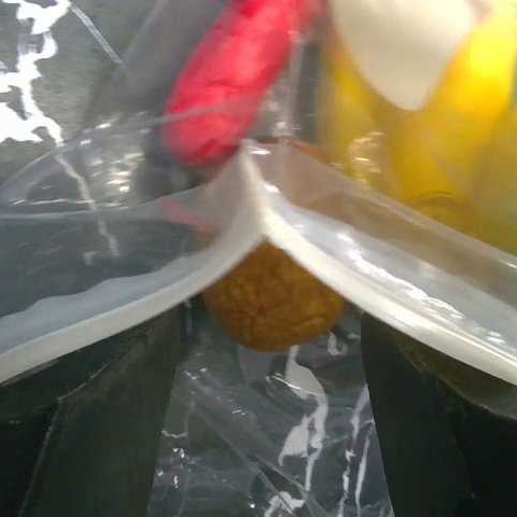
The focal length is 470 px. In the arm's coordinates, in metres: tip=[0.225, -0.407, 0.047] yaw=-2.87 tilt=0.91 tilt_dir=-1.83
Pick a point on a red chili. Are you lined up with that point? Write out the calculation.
Red chili: pixel (237, 61)
Where the gripper would land if it went straight down: (251, 312)
Gap right in the picture ≈ -0.006 m
Gap up in the picture ≈ 0.080 m
Picture right, in the arm's axes = (cos(yaw), sin(yaw)) = (cos(-2.87), sin(-2.87)) = (-0.963, -0.268)
Picture up, in the arm's axes = (-sin(yaw), cos(yaw)) = (0.268, -0.963)
Move = gap right × picture right + gap up × picture up = -0.006 × (-0.963, -0.268) + 0.080 × (0.268, -0.963) = (0.027, -0.075) m
New position = tip + move = (0.225, -0.407) + (0.027, -0.075) = (0.252, -0.482) m
Length of the move = √(0.027² + (-0.075)²) = 0.080 m
Lined up (within 0.02 m)? 0.080 ≥ 0.02, so no
